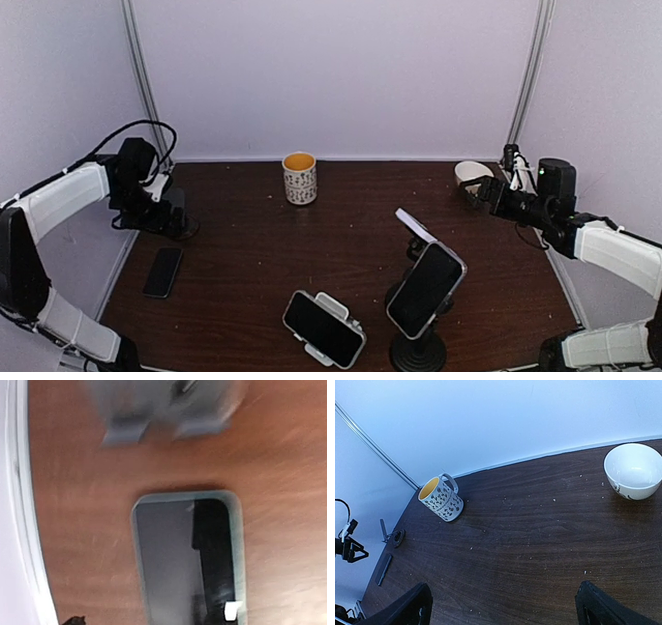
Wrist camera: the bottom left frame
The surface at 117,596 to the phone seen at 188,585, how far?
A) 60 mm B) 31 mm C) 117 mm
A
How far does the phone seen at 188,585 lie from the point of view of this shot?
A) 150 mm B) 213 mm
B
Does the surface at 117,596 appear deeper in the image than the surface at 269,444?
A) Yes B) No
A
I'd like the distance from the camera to the surface at 78,600.
A) 121 mm B) 59 mm C) 29 mm D) 246 mm
D
Estimate the distance that separates the surface at 264,434 and the surface at 269,444. Measure in millimeters.
8 mm.
